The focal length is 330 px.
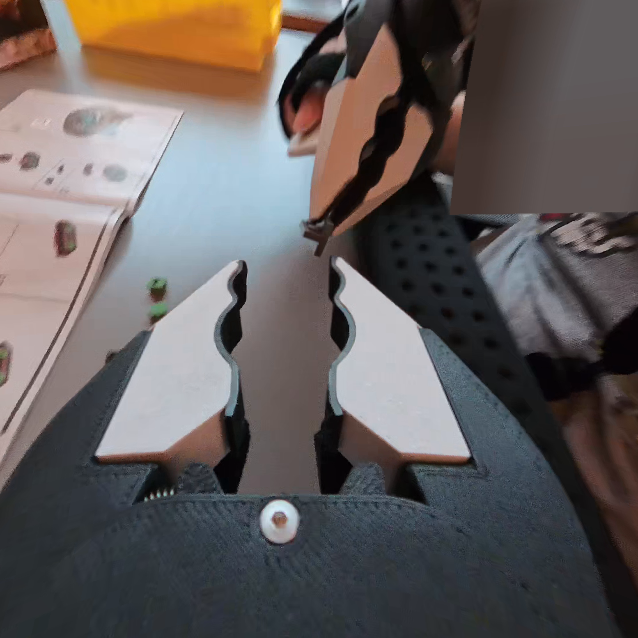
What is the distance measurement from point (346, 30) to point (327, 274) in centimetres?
15.5

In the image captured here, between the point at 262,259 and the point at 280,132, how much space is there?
8.46 inches

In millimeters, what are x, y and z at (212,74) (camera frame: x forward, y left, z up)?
(439, 157, 361)

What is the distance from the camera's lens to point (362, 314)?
0.101 meters

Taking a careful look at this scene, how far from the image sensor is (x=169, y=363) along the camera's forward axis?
81mm

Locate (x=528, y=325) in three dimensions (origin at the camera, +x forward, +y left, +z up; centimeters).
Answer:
(25.1, -14.7, -0.1)

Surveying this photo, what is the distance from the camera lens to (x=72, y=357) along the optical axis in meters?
0.184

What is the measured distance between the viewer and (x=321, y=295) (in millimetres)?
250

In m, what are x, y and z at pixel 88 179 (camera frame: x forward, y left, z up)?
(0.267, 0.206, 0.127)

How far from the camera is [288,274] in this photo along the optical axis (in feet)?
0.840

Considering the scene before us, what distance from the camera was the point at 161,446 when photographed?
2.54 inches

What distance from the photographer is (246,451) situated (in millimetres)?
179

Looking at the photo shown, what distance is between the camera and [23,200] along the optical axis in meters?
0.227

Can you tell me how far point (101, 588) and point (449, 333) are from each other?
0.216 meters

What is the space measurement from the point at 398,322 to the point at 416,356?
0.045 feet

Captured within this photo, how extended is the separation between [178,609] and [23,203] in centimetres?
30.2

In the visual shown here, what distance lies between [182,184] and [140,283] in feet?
0.401

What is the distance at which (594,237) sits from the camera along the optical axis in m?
0.226
